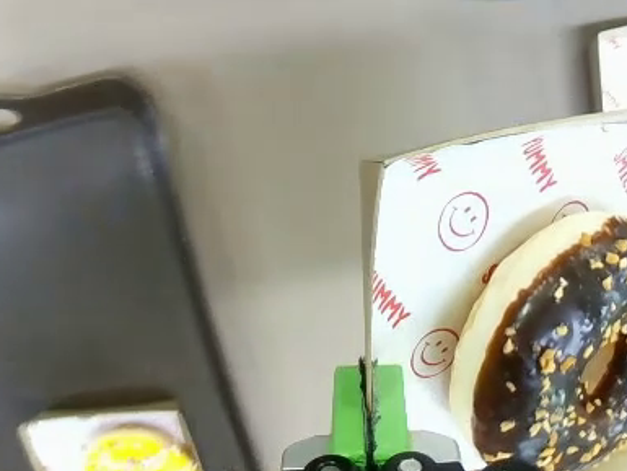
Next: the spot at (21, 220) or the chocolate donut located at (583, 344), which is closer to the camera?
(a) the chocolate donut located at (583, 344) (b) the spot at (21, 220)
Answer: (a)
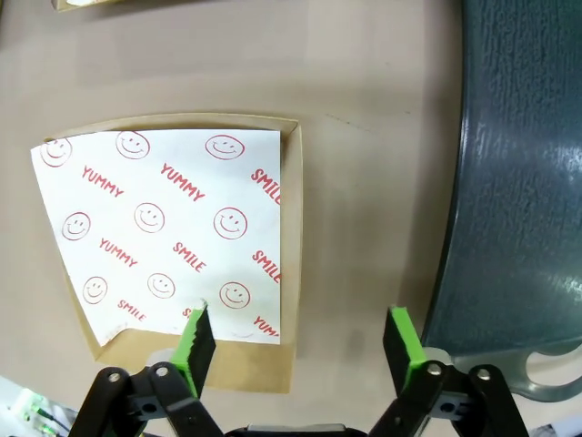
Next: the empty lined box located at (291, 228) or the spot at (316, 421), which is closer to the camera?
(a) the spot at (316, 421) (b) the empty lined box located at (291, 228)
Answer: (b)
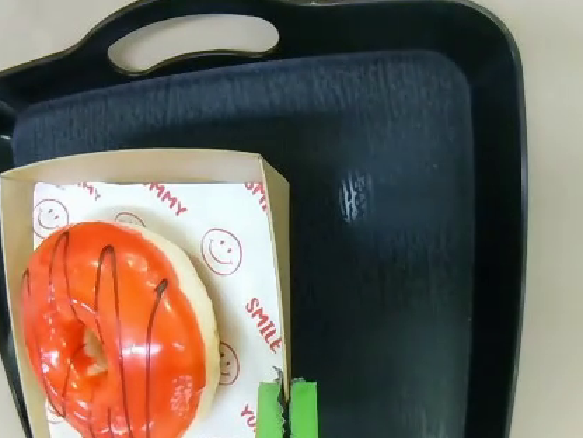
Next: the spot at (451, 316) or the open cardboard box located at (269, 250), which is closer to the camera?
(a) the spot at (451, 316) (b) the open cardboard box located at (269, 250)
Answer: (b)
